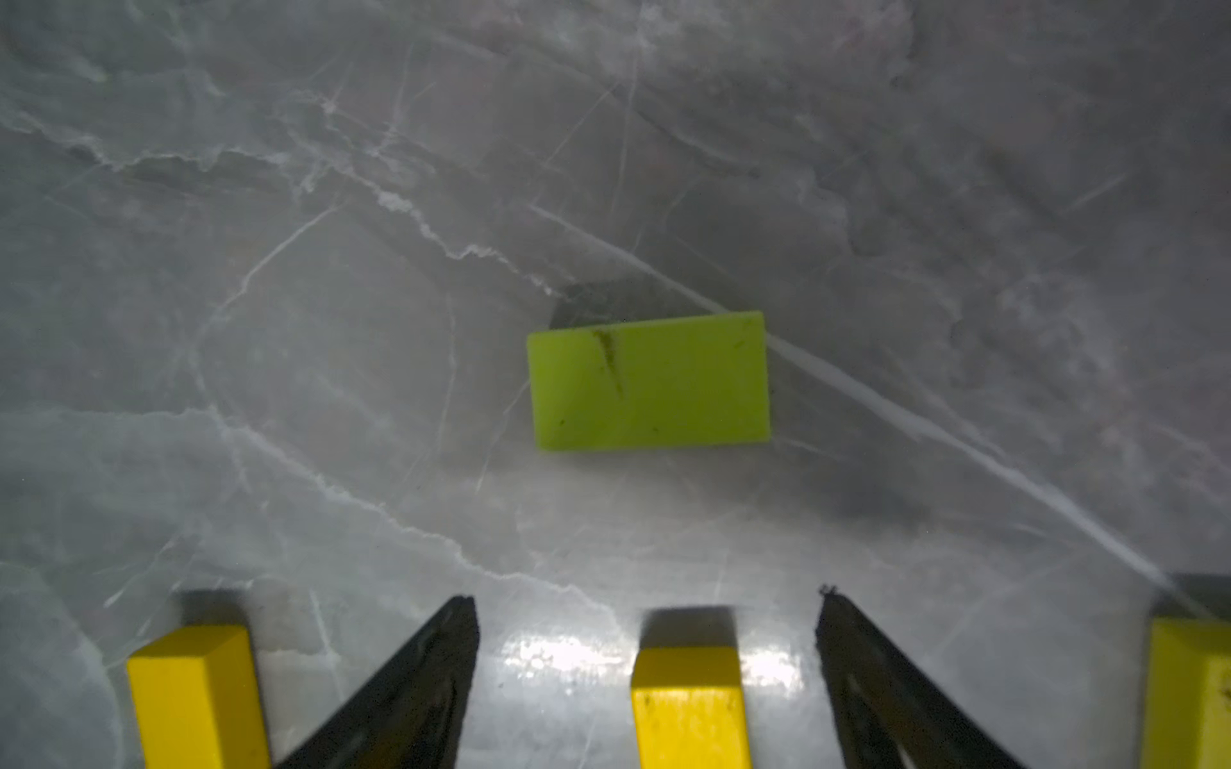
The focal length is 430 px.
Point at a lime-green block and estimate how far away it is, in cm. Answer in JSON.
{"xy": [651, 382], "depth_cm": 10.7}
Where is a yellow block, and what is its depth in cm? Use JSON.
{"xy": [190, 674], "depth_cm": 13.5}
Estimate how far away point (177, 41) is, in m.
0.137
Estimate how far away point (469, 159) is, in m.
0.126
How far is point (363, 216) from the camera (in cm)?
13.2
